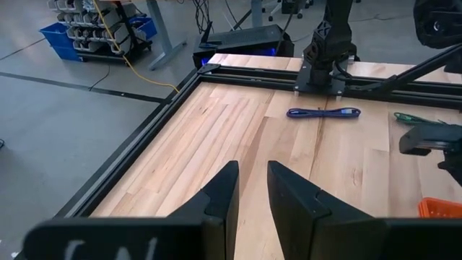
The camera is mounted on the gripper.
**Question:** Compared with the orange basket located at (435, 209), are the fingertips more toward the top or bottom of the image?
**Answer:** Top

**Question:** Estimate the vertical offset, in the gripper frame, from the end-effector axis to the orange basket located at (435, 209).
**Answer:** 15.6 centimetres down

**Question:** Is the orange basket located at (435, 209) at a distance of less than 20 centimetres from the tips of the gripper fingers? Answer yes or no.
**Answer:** No

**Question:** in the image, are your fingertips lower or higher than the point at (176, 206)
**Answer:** Higher

